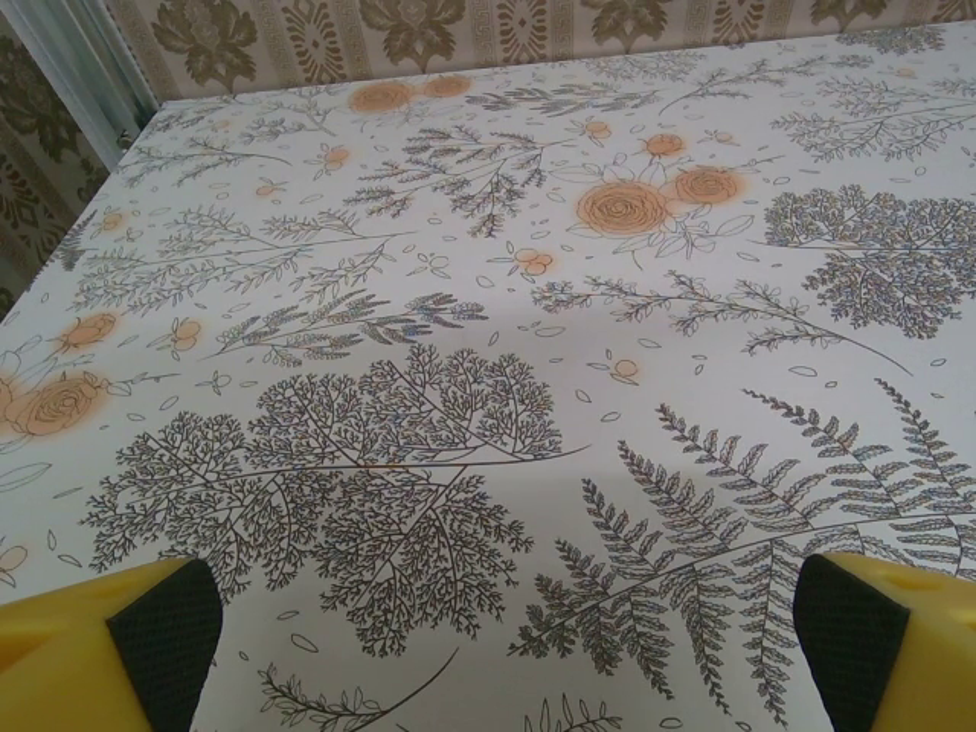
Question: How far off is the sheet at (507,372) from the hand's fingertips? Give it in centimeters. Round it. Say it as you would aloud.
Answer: Twelve centimetres.

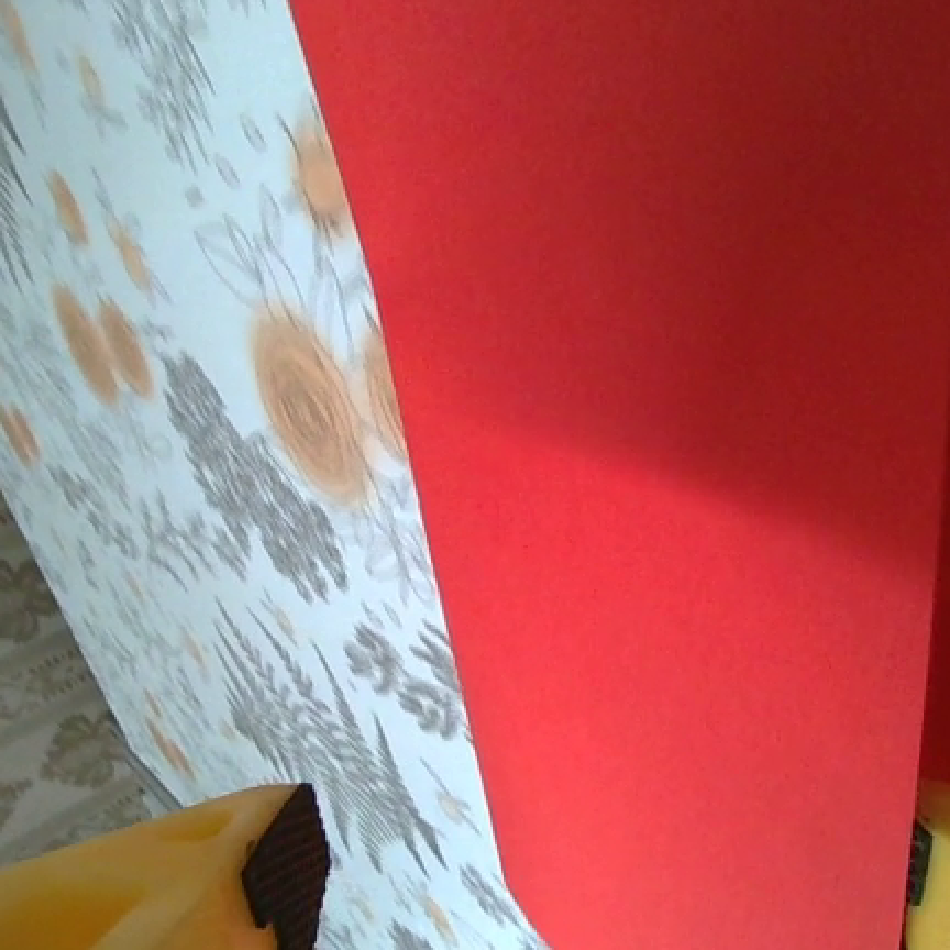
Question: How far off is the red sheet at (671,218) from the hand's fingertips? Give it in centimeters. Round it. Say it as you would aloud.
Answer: Six centimetres.

